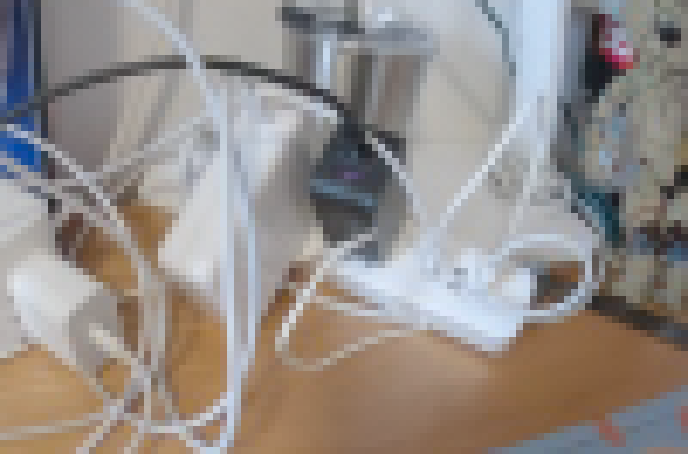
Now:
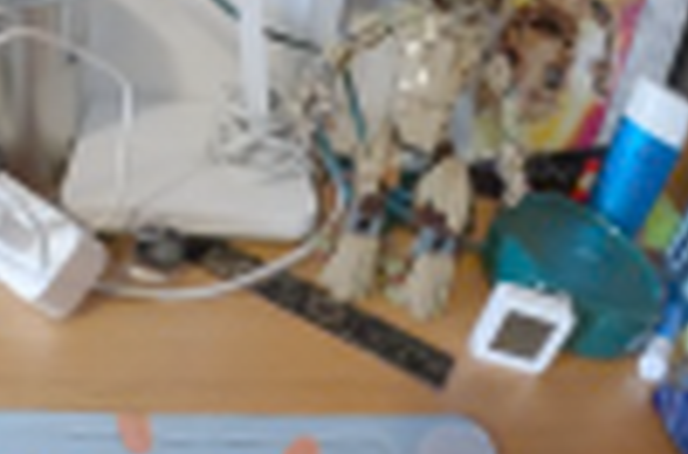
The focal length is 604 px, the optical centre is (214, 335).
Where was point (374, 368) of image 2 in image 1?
[676, 350]
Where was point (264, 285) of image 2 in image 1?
[591, 302]
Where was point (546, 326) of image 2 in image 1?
out of view
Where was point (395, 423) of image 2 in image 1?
out of view
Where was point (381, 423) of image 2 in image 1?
out of view
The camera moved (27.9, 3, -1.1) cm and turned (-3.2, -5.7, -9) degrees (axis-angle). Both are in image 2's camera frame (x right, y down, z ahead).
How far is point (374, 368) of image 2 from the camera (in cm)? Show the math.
In image 1: (676, 350)
Lens distortion: too large to triangulate
Depth ≈ 32.0 cm
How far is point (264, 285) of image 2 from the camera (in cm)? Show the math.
In image 1: (591, 302)
Lens distortion: too large to triangulate
Depth ≈ 35.3 cm
